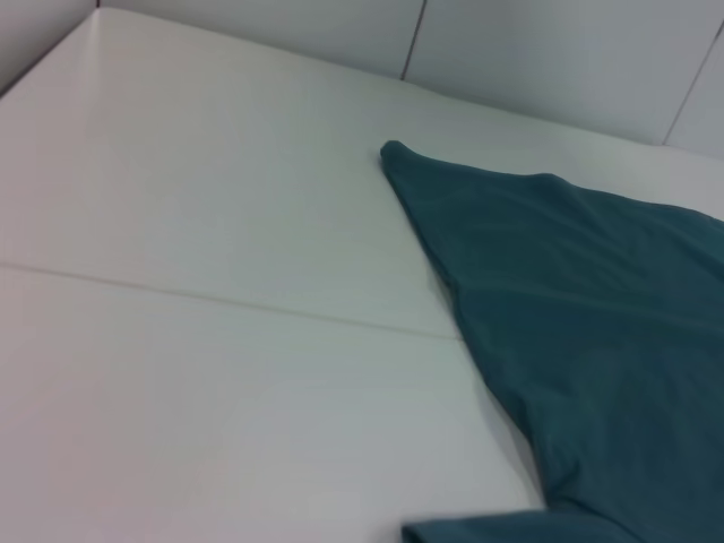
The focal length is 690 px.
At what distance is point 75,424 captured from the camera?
268 millimetres

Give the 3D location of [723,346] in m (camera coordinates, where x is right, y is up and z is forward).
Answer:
(0.252, -0.048, 0.475)

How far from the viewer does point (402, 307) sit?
1.351ft

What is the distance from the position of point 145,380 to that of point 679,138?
926 millimetres

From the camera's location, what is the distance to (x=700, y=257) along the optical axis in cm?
61.2

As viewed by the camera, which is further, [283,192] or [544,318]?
[283,192]

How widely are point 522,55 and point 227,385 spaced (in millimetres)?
749

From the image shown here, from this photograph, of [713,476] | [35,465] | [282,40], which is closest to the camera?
[35,465]

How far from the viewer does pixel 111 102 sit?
570 millimetres

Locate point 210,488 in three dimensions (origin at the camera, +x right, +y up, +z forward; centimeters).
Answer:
(-5.4, -8.0, 26.0)

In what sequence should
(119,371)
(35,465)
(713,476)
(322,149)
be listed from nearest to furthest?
(35,465)
(119,371)
(713,476)
(322,149)

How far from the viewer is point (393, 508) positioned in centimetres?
27.5

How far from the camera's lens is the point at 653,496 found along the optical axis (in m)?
0.318

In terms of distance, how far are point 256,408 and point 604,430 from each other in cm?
17.8

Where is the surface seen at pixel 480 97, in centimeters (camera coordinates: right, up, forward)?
(17.1, 24.3, 94.0)

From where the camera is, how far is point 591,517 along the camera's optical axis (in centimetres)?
29.6

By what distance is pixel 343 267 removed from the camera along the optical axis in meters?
0.434

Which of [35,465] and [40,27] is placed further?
[40,27]

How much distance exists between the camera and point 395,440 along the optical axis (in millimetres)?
309

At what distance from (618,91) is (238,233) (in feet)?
2.345

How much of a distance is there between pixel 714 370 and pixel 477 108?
546 mm

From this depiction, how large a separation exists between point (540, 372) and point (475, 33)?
633mm

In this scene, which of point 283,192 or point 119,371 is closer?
point 119,371
